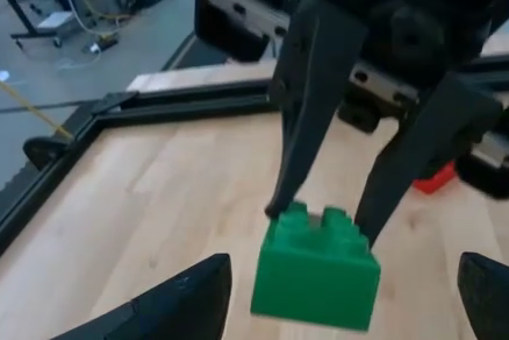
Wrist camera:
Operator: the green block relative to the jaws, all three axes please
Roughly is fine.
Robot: 8 mm to the left; 6 mm up; 4 mm back.
